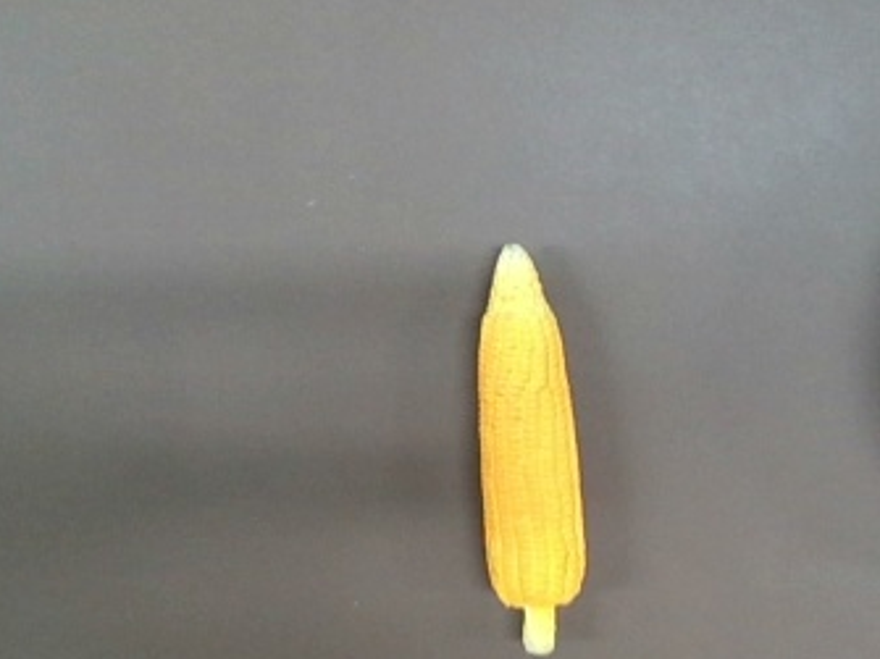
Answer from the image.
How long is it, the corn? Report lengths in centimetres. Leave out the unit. 21.1
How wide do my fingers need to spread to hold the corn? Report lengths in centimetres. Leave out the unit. 4.6
